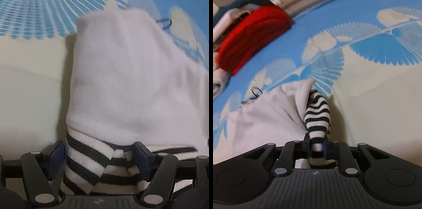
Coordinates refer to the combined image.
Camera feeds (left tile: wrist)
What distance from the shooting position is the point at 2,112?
0.490 ft

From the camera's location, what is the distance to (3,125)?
0.482 feet

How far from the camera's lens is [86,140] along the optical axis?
14.3cm

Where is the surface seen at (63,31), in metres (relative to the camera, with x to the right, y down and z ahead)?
(-0.050, -0.089, 0.208)

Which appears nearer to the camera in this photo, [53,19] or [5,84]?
[5,84]

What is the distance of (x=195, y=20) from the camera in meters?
0.496

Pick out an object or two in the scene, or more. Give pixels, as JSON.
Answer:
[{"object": "striped band", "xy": [90, 172]}, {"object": "small white garment", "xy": [137, 83]}]

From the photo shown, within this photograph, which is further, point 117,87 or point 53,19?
point 53,19

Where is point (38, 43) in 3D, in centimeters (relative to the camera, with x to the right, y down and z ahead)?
(-7.2, -6.6, 18.5)

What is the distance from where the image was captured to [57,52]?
197 mm

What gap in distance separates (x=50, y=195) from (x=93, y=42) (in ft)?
0.446

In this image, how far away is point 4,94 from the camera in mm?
153

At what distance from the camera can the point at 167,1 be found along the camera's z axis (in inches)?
16.00

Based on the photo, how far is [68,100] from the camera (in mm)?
192

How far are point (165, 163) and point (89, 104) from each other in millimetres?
80

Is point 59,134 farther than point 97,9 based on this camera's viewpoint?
No

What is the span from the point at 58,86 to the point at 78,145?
76mm

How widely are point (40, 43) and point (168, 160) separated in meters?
0.171
